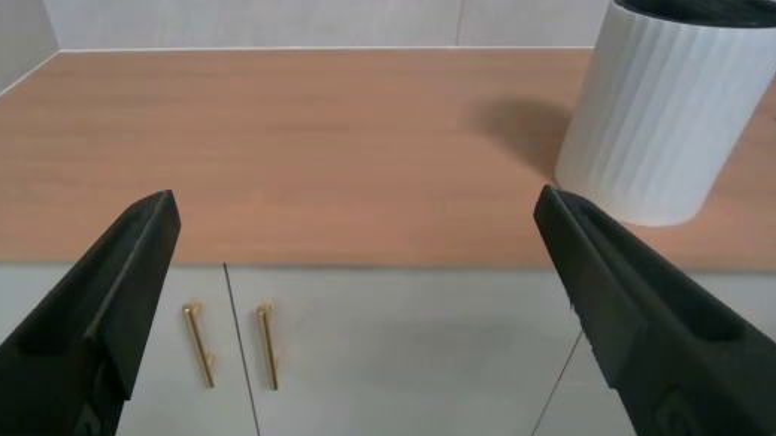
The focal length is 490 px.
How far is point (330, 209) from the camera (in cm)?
53.2
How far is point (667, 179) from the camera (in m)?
0.459
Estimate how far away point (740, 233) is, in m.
0.495
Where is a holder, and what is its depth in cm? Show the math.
Position in the image: (669, 100)
Endpoints: (593, 51), (740, 133)
Apparent size = sqrt((740 - 593)^2 + (133 - 51)^2) = 168 px
True size: about 14.8 cm
Depth = focal length * true size / apparent size = 490 * 14.8 / 168 = 43.2 cm
